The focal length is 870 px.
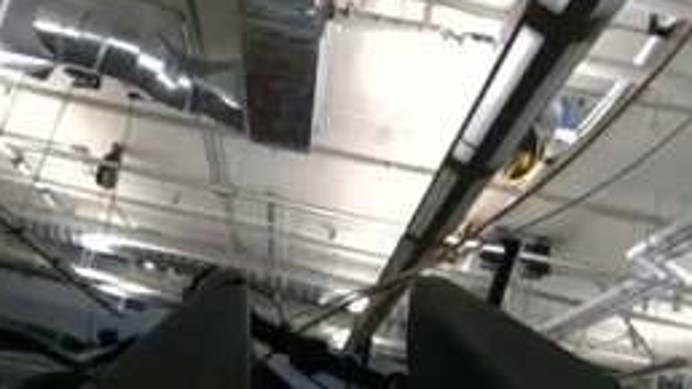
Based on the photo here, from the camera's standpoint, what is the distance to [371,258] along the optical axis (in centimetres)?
539.9

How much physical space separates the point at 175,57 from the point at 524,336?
144.69 inches

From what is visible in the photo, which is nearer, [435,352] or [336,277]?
[435,352]

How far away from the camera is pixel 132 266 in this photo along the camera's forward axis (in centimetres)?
536.2

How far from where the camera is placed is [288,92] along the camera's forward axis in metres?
3.643

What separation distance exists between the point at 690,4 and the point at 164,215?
3.309m

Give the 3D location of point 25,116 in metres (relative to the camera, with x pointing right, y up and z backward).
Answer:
(-1.836, 0.443, -4.789)

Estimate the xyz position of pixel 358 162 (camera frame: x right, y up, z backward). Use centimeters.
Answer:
(5.0, 17.2, -463.5)

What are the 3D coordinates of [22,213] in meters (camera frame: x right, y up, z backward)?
(-1.991, -0.118, -5.169)

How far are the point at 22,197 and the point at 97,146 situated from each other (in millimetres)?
628

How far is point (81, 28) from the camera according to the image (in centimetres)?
339.8

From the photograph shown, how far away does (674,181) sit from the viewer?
13.506 ft

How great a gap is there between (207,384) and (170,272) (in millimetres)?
5487

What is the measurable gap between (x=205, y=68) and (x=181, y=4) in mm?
346

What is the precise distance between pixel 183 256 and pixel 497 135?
9.088ft

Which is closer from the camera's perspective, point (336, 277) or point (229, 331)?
point (229, 331)

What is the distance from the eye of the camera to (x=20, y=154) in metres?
5.029

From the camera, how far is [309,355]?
2.365 ft

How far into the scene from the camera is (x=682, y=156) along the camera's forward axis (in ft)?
12.848

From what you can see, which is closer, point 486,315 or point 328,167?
point 486,315

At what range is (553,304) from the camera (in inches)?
208.94
